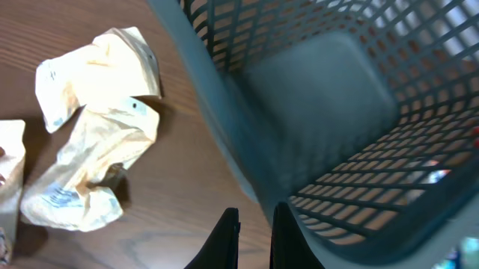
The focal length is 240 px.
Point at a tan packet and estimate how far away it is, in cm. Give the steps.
Position in the image: (67, 205)
Edge pixels: (54, 227), (144, 105)
Apparent size = √((144 - 54)² + (227 - 105)²) = 152 px
Physical size ≈ 20.7 cm
Depth = focal length × physical size / apparent size = 240 × 20.7 / 152 = 32.7 cm
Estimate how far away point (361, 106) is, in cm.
46.7
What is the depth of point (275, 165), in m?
0.402
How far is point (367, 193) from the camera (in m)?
0.258
